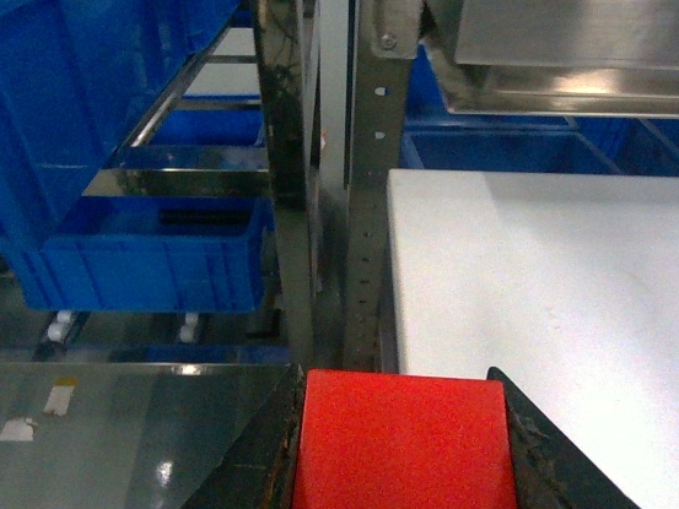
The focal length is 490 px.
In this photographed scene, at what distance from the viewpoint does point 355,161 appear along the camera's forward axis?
535 mm

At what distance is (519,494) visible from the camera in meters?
0.074

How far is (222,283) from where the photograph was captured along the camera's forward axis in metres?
0.840

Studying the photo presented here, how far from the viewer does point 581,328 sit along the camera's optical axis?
1.077 ft

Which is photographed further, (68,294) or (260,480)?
(68,294)

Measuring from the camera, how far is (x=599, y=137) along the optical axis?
992 mm

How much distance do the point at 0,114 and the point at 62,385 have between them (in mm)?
908

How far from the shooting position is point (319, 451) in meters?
0.076

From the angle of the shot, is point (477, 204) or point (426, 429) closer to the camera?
point (426, 429)

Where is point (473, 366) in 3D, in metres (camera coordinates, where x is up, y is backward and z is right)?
(-0.070, -0.306, 0.084)

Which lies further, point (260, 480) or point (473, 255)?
point (473, 255)

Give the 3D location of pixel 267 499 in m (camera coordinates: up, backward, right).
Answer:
(-0.033, -0.064, -0.010)

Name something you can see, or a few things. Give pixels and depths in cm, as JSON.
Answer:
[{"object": "red magnetic block", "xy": [402, 461], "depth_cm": 7.5}, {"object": "white counter", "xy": [559, 283], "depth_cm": 35.3}]

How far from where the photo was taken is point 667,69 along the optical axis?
0.993 feet

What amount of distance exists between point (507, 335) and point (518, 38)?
18.3 centimetres

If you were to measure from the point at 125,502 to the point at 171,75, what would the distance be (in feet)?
2.492

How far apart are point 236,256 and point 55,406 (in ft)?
1.908

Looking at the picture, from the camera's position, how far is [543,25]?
0.284m
